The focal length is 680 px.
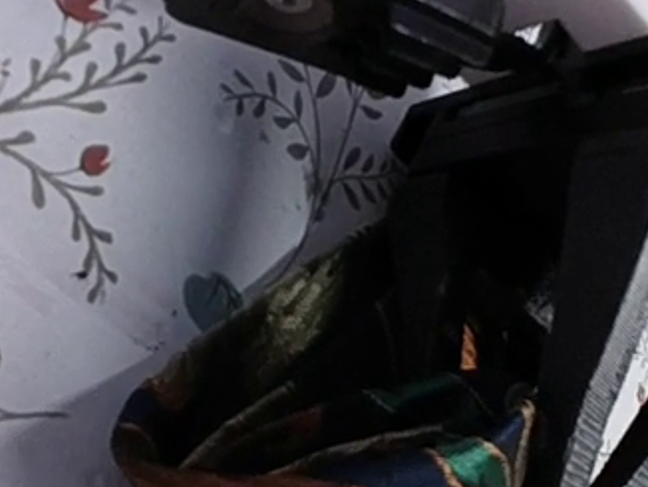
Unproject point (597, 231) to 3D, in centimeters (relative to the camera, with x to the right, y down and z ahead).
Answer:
(4.5, -0.2, 10.6)

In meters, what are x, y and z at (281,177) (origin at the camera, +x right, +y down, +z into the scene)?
(-0.009, -0.014, 0.141)

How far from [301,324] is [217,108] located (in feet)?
0.15

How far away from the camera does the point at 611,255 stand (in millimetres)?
103

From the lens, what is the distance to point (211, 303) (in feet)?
0.39

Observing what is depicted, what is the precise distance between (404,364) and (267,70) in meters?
0.07

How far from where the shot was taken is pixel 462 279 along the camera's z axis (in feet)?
0.45

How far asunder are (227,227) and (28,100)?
0.04 m

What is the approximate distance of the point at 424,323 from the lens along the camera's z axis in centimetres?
13.2

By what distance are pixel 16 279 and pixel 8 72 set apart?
3.2cm

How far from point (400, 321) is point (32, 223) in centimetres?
7.4

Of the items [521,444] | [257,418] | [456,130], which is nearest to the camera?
[521,444]

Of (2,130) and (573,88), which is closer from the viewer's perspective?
(2,130)

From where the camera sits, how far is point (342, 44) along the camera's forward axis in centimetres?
10.9

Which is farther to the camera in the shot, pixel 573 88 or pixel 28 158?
pixel 573 88

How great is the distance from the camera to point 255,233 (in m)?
0.13

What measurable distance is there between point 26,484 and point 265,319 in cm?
5.2

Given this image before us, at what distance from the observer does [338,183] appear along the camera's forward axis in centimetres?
15.6

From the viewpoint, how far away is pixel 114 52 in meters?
0.11

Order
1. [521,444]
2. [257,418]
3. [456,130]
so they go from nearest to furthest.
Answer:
[521,444]
[257,418]
[456,130]

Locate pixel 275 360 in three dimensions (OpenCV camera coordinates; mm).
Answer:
(-9, 21, 121)

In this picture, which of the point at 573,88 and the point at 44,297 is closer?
the point at 44,297

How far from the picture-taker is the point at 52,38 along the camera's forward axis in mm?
103
